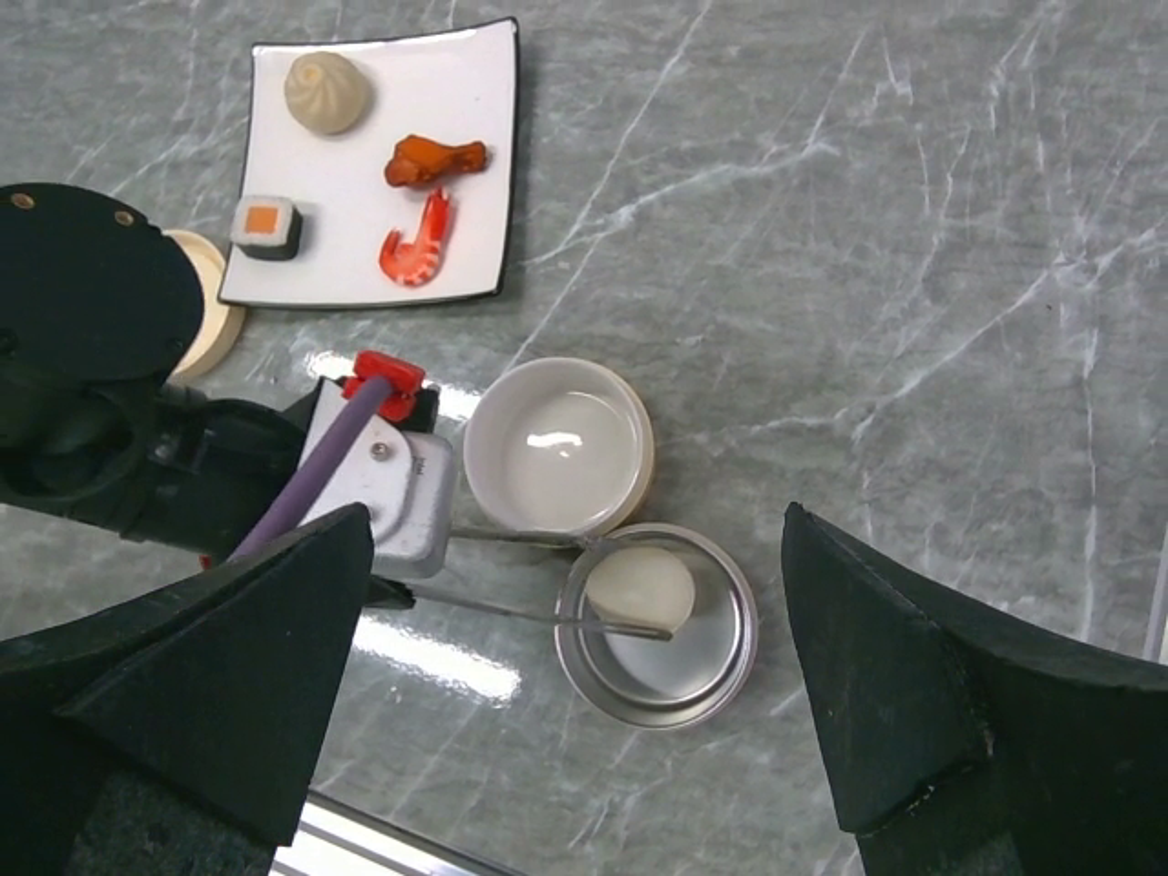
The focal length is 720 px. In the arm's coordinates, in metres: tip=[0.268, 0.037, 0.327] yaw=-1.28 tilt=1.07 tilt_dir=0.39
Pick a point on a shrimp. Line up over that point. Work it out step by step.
Shrimp: at (407, 263)
Going straight down, the gripper lands at: (679, 554)
Error right in the image ≈ -0.185 m
Error up in the image ≈ 0.201 m
Image right, in the arm's axes = (cos(yaw), sin(yaw)) = (cos(-1.28), sin(-1.28)) = (0.287, -0.958)
Image up, in the arm's axes = (-sin(yaw), cos(yaw)) = (0.958, 0.287)
Move = error right · image right + error up · image up = -0.185 · (0.287, -0.958) + 0.201 · (0.958, 0.287) = (0.139, 0.235) m
Target = tip + move = (0.268, 0.037) + (0.139, 0.235) = (0.407, 0.272) m
Distance to move = √(0.139² + 0.235²) = 0.273 m
Lined up already (within 0.02 m)? 0.273 ≥ 0.02, so no
